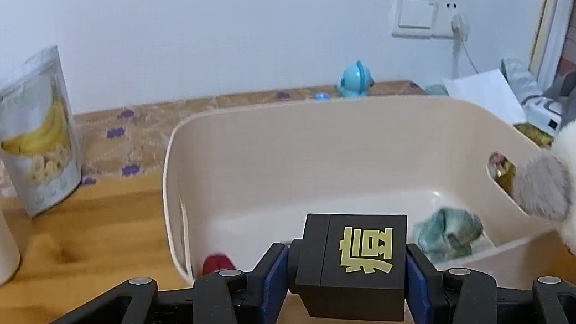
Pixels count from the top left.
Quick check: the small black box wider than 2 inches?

no

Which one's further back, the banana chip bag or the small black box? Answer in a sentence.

Checking the banana chip bag against the small black box, the farther from the camera turns out to be the banana chip bag.

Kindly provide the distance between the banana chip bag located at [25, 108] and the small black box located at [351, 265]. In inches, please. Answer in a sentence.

The distance of the banana chip bag located at [25, 108] from the small black box located at [351, 265] is about 15 inches.

